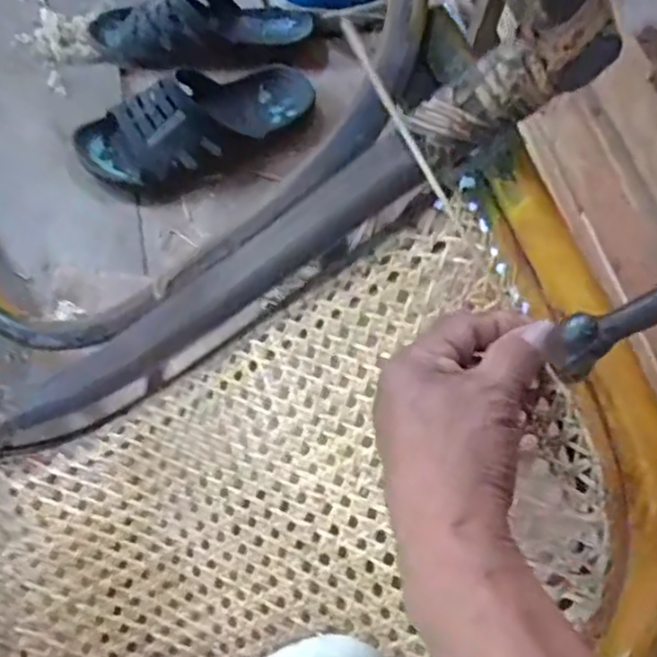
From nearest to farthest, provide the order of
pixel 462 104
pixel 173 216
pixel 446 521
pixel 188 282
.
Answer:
pixel 446 521, pixel 462 104, pixel 188 282, pixel 173 216

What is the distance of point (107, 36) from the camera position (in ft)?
2.450

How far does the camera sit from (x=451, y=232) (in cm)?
36.0

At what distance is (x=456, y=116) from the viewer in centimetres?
32.9

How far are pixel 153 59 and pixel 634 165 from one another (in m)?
0.499

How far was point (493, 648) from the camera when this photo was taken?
224mm

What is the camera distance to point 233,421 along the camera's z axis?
0.417 meters

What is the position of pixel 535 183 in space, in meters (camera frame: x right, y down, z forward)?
(0.105, -0.073, 0.341)

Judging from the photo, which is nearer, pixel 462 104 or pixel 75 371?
pixel 462 104

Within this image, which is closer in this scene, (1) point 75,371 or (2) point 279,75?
(1) point 75,371

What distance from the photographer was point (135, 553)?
1.425ft

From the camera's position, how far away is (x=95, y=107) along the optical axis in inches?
27.92

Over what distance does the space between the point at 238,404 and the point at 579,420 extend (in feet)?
0.656

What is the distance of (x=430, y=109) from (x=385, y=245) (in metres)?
0.078

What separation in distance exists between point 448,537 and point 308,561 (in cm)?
16.2

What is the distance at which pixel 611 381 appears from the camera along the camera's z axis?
323 mm

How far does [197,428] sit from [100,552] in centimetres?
10.3

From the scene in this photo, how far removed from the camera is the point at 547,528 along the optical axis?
326 mm

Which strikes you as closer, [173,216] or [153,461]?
[153,461]

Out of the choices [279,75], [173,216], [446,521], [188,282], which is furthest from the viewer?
[279,75]

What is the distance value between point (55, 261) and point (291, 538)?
0.382 m

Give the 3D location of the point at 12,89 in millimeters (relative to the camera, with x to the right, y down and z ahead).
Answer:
(-341, -258, 726)

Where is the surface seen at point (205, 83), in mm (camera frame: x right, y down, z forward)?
(-126, -253, 693)
